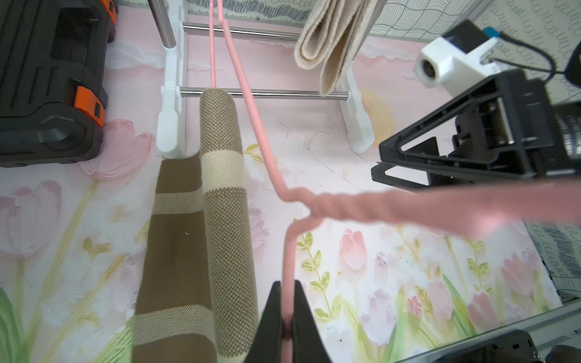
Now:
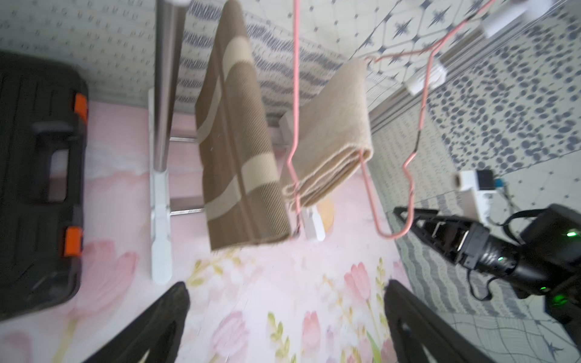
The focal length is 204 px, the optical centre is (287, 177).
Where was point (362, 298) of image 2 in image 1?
[437, 232]
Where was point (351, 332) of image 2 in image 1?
[416, 269]
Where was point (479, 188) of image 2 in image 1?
moved
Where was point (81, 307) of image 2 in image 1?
[102, 172]
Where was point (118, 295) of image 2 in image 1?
[133, 169]
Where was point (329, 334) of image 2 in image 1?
[381, 263]
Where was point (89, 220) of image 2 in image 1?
[113, 102]
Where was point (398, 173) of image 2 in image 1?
hidden
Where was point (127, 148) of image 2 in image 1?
[150, 45]
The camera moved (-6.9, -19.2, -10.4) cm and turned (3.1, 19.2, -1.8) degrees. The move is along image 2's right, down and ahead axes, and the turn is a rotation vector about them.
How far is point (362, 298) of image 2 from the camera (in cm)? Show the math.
Match in image 1: (437, 232)
Lens distortion: small, but non-square pixels can throw off triangulation
Depth ≈ 59.5 cm
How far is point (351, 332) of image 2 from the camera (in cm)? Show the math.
Match in image 1: (416, 269)
Lens distortion: small, but non-square pixels can throw off triangulation
Depth ≈ 53.5 cm
